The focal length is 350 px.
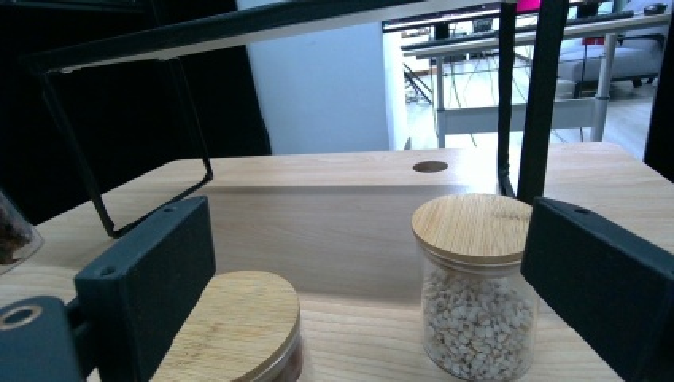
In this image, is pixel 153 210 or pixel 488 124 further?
pixel 488 124

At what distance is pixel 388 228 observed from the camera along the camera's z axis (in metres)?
0.381

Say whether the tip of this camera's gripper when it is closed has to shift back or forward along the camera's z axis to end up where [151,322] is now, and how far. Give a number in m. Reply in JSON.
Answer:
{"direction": "back", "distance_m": 0.049}

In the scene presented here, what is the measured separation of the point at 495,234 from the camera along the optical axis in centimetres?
16.8

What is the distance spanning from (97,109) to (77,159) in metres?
0.998

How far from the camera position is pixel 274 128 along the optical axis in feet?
6.911

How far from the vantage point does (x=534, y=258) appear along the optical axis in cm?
9.2

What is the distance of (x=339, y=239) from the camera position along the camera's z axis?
14.69 inches

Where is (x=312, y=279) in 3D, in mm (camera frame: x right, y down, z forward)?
(-21, 79, 315)

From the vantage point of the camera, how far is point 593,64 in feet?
8.648

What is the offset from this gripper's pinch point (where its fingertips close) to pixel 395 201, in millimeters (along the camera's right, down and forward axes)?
(67, 3, 332)

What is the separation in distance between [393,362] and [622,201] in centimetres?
32.7

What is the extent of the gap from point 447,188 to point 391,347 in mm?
277

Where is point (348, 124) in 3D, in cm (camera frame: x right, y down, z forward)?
(7.7, -39.7, 202.7)

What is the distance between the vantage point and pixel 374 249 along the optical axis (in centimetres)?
34.6

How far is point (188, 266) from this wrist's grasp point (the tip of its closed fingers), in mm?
55

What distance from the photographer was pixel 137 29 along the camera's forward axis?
52.34 inches

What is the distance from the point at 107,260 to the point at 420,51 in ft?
5.557

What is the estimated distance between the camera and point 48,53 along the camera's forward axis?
0.345 metres

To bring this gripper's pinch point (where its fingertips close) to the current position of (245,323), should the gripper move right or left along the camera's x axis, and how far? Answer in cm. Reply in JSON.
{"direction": "left", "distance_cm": 4.5}

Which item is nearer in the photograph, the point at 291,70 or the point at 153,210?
the point at 153,210

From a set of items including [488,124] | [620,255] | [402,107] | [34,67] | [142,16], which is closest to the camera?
[620,255]

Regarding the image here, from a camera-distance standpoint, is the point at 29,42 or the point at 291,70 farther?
the point at 291,70

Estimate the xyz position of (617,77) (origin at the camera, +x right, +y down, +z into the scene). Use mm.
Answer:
(2283, -938, 2781)

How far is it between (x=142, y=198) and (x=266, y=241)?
0.296 m

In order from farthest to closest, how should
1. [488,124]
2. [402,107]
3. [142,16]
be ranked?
[402,107]
[488,124]
[142,16]

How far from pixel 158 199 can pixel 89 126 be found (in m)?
0.860
